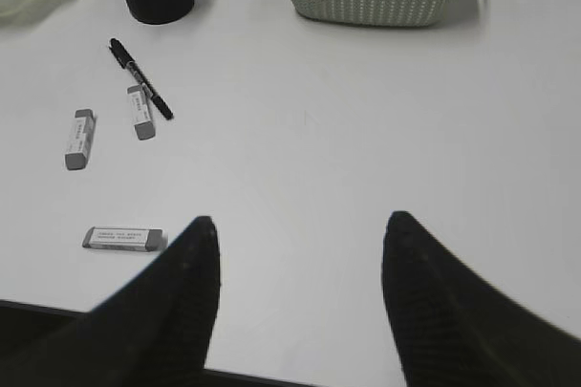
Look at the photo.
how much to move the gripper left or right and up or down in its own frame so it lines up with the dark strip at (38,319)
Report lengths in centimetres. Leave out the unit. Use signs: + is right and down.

(-18.3, 16.9)

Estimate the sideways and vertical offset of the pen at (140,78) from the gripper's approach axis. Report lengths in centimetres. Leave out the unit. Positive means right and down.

(-15.3, 5.1)

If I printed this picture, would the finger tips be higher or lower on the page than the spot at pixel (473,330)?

Higher.

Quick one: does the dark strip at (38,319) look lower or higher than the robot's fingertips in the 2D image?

Lower.

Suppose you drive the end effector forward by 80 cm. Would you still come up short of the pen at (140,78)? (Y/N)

N.

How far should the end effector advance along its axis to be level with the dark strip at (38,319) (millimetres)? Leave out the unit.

159

